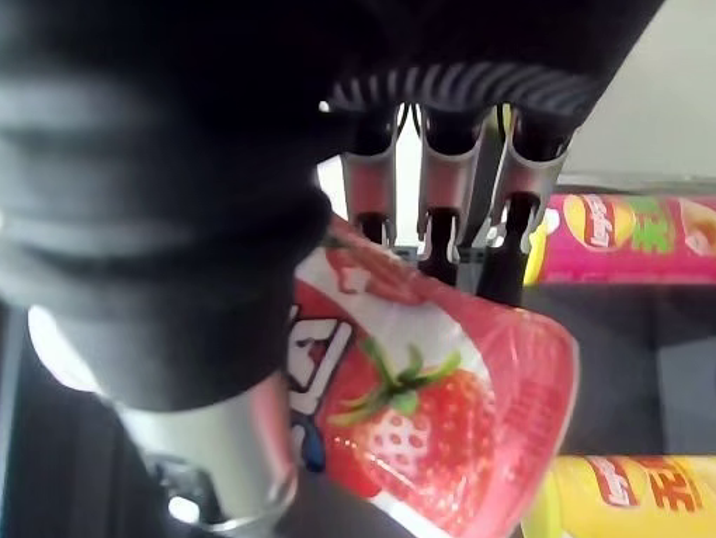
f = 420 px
- Where along the depth axis is the point at [237, 399], counting from the camera in mm?
- 64 mm.
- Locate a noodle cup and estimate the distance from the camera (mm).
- I can't find the noodle cup in this picture.
- Find the red strawberry cup. Give the pixel, then the depth in mm.
- [435, 420], 86 mm
